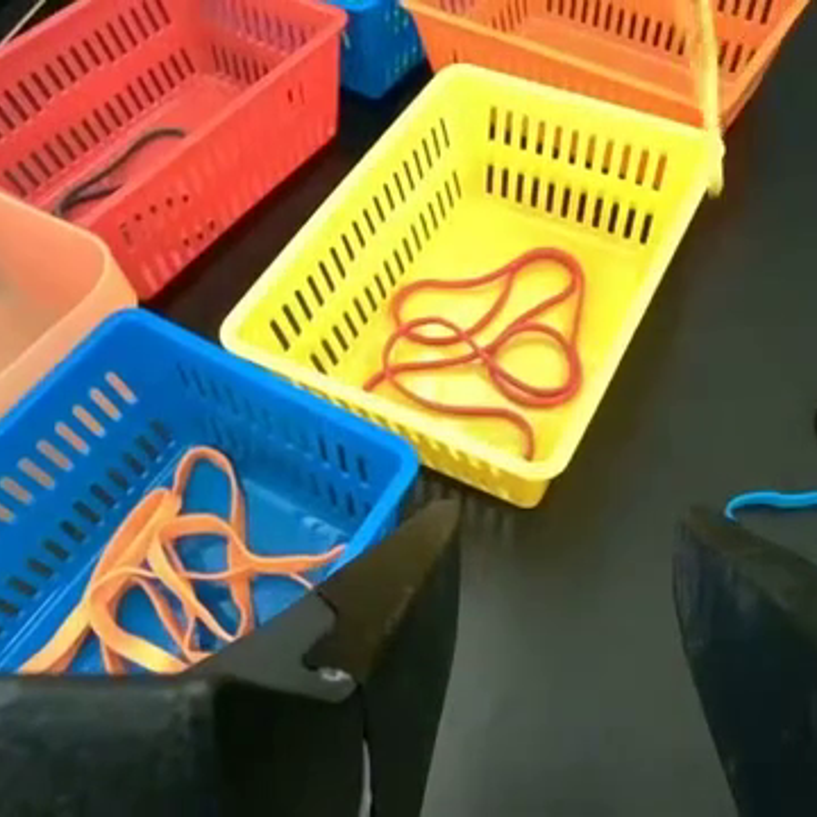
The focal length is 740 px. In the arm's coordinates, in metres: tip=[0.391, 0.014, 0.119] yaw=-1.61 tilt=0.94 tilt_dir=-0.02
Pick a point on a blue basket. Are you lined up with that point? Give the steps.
Blue basket: at (105, 523)
Going straight down, the gripper lands at: (545, 723)
Offset right in the picture ≈ -0.147 m
Offset up in the picture ≈ 0.063 m
Picture right, in the arm's axes = (cos(yaw), sin(yaw)) = (cos(-1.61), sin(-1.61)) = (-0.039, -0.999)
Picture up, in the arm's axes = (-sin(yaw), cos(yaw)) = (0.999, -0.039)
Move = offset right × picture right + offset up × picture up = -0.147 × (-0.039, -0.999) + 0.063 × (0.999, -0.039) = (0.069, 0.144) m
New position = tip + move = (0.391, 0.014) + (0.069, 0.144) = (0.460, 0.158) m
Distance to move = √(0.069² + 0.144²) = 0.160 m
Lined up (within 0.02 m)? 0.160 ≥ 0.02, so no
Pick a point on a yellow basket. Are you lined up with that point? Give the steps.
Yellow basket: at (491, 296)
Going straight down, the gripper lands at: (545, 723)
Offset right in the picture ≈ -0.016 m
Offset up in the picture ≈ 0.159 m
Picture right, in the arm's axes = (cos(yaw), sin(yaw)) = (cos(-1.61), sin(-1.61)) = (-0.039, -0.999)
Picture up, in the arm's axes = (-sin(yaw), cos(yaw)) = (0.999, -0.039)
Move = offset right × picture right + offset up × picture up = -0.016 × (-0.039, -0.999) + 0.159 × (0.999, -0.039) = (0.159, 0.010) m
New position = tip + move = (0.391, 0.014) + (0.159, 0.010) = (0.550, 0.024) m
Distance to move = √(0.159² + 0.010²) = 0.159 m
Lined up (within 0.02 m)? 0.159 ≥ 0.02, so no
